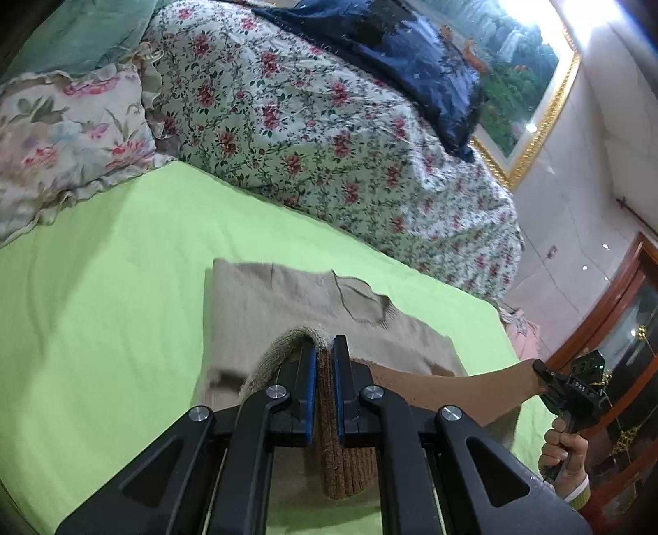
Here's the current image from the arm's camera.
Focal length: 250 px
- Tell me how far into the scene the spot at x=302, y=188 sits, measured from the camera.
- around 51.2 centimetres
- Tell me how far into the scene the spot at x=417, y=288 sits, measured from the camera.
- around 64.3 centimetres
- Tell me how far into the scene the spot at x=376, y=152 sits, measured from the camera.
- around 46.7 centimetres
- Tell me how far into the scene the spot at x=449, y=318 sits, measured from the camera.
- around 63.0 centimetres
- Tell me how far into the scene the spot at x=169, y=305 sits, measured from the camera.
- around 27.0 centimetres
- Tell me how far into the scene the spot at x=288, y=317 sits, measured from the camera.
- around 35.3 centimetres
